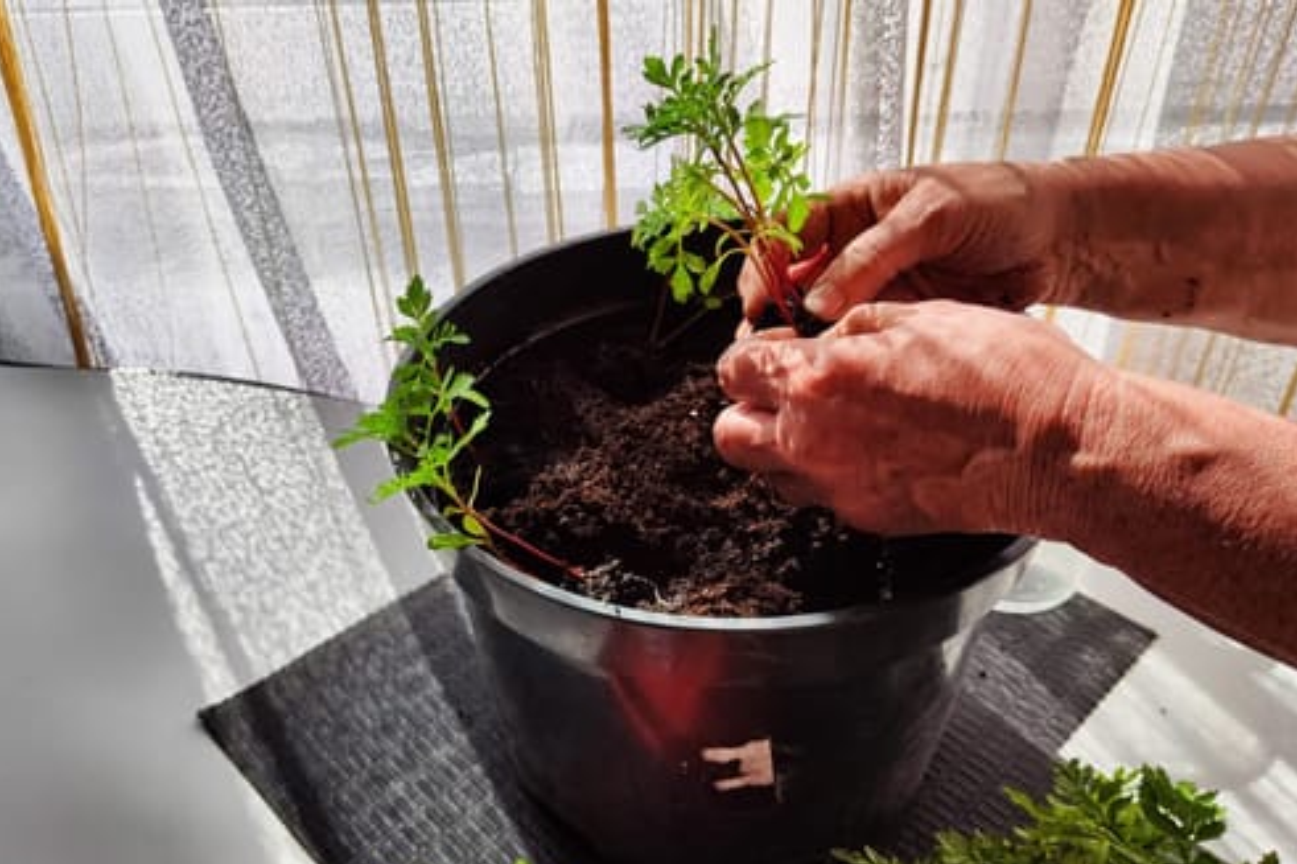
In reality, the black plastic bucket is 29.8 cm wide.
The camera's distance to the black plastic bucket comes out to 65.6 cm.
